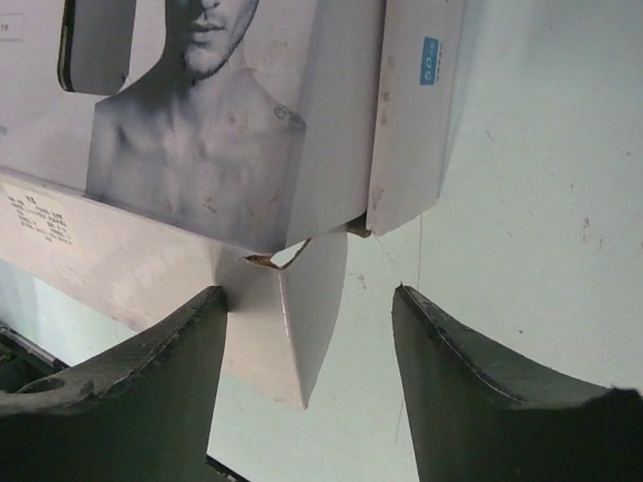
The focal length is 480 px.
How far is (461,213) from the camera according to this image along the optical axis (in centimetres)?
20.4

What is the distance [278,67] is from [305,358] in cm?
8.5

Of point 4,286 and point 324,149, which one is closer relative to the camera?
point 324,149

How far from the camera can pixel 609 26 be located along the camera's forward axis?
0.160 meters

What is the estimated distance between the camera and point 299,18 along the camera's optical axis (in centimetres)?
12.0

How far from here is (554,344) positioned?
19.6 centimetres

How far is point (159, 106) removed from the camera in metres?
0.145

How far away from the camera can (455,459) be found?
0.087 meters

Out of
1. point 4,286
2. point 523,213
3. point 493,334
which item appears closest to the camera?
point 523,213

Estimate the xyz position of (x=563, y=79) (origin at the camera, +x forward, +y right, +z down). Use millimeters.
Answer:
(171, 86, -58)

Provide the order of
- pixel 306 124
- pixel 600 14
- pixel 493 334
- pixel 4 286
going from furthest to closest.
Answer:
pixel 4 286 → pixel 493 334 → pixel 600 14 → pixel 306 124

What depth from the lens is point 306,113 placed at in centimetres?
12.4

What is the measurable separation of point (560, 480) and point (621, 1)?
16.2cm

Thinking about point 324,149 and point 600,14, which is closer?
point 324,149

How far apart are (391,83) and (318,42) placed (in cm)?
3.4

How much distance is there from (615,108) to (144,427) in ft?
0.571

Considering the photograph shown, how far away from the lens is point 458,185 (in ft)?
0.663

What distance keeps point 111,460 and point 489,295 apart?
0.575ft

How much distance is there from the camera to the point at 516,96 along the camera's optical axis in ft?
0.594

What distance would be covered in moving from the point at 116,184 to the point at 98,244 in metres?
0.032

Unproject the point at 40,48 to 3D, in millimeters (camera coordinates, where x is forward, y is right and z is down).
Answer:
(182, -110, -75)

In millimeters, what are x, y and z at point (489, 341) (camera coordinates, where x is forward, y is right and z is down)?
(98, 34, 21)

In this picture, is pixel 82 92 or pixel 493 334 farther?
pixel 493 334
